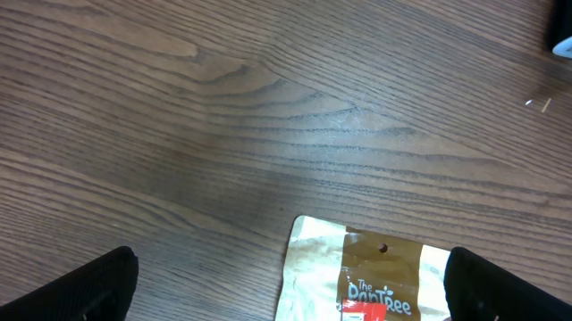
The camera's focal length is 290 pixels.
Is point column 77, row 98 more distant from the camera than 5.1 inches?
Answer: yes
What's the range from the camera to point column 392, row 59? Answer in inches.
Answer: 9.5 inches
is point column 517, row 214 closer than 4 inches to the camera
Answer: no
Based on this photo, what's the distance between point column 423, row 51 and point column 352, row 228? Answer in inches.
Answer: 6.4 inches
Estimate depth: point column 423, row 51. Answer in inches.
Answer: 9.5 inches
